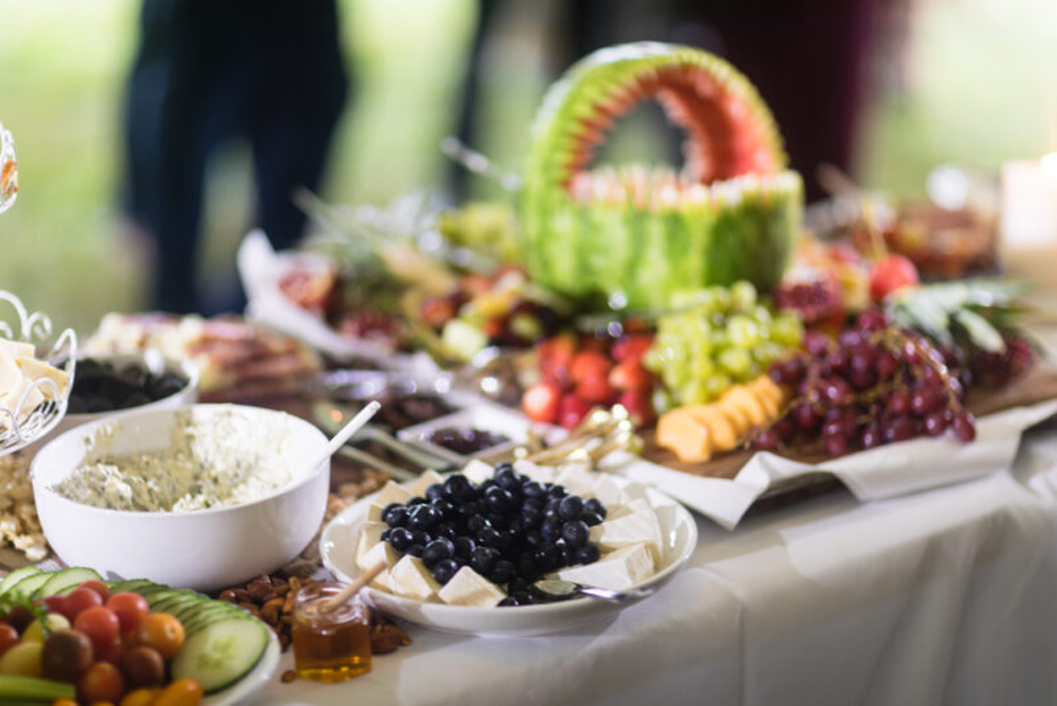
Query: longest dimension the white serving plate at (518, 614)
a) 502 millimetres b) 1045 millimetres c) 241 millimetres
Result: c
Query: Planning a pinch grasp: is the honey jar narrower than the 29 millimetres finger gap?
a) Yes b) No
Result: b
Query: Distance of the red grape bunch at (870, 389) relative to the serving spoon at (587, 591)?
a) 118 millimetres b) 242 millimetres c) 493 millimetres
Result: c
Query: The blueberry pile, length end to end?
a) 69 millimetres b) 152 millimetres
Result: b
